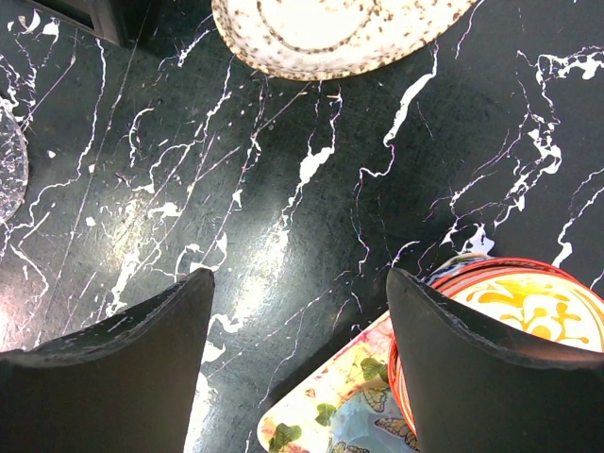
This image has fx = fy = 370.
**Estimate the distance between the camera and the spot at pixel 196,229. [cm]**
24.8

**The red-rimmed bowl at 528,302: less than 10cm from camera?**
no

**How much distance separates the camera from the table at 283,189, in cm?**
23.9

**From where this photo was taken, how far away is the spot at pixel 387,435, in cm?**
22.5

